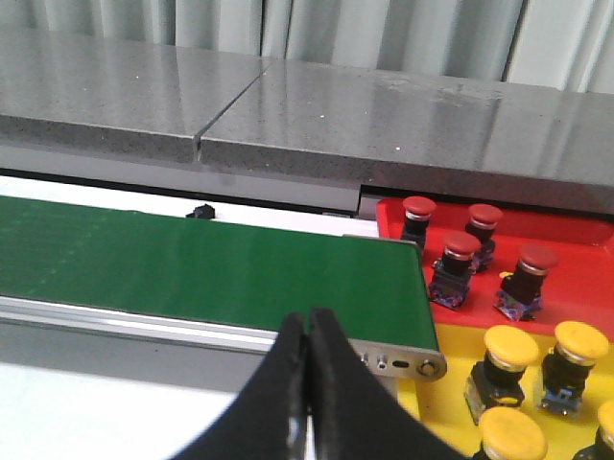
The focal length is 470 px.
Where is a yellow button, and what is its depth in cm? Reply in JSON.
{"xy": [512, 436], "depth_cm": 27.8}
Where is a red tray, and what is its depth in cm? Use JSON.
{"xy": [578, 287], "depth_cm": 55.0}
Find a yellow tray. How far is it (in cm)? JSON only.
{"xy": [436, 402], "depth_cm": 39.0}
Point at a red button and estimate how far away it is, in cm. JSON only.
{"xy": [538, 256], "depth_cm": 45.7}
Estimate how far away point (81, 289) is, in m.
0.371
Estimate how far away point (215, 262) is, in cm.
42.0
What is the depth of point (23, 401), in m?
0.362
